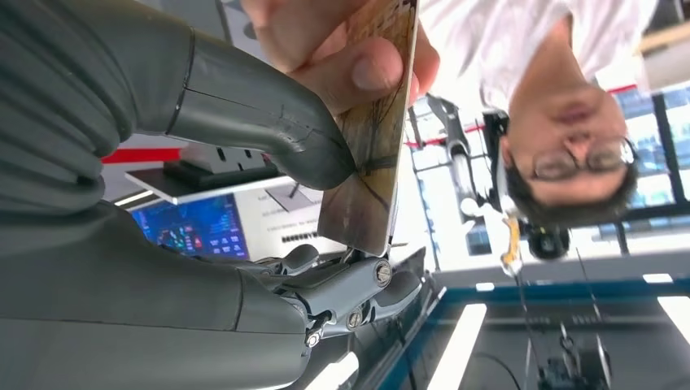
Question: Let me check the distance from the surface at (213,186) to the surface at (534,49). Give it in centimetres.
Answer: The straight-line distance between the surface at (213,186) and the surface at (534,49) is 80.8 cm.

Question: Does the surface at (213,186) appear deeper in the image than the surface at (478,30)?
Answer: Yep

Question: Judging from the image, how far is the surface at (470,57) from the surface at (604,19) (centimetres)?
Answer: Taking depth into account, the surface at (470,57) and the surface at (604,19) are 20.8 cm apart.

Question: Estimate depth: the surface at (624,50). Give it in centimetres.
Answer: Seen from the camera, the surface at (624,50) lies at a depth of 58.9 cm.

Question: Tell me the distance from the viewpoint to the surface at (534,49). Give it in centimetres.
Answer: The surface at (534,49) appears at a camera distance of 57.6 cm.

